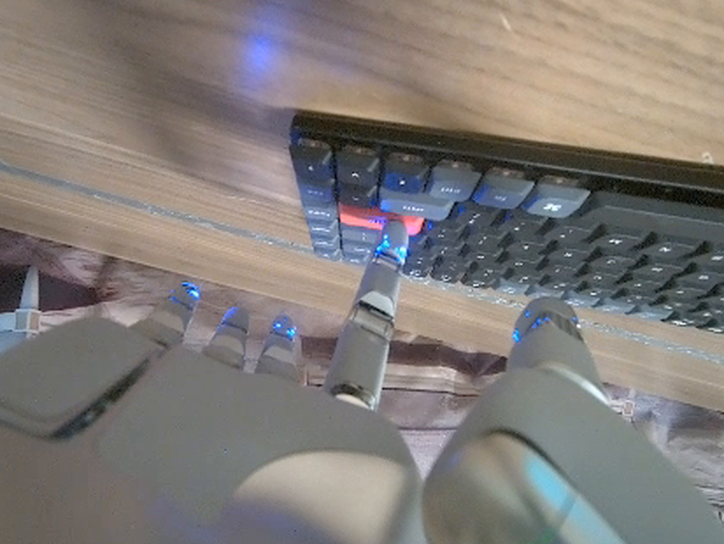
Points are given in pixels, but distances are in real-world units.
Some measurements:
The spot at <409, 218> and the spot at <521, 292> are 99 mm apart.
The range from the camera to the spot at <409, 218> is 185 mm.
The straight-line distance between the spot at <419, 211> and the spot at <92, 107> is 164 mm.
Measured in 3D, the distance from the spot at <56, 6> to the spot at <120, 27> is 21 mm.
From the look of it, the spot at <56, 6> is 124 mm from the camera.
Seen from the camera, the spot at <92, 107> lies at a depth of 178 mm.
Of the spot at <120, 27> and the spot at <539, 286>, the shallower in depth is the spot at <120, 27>.
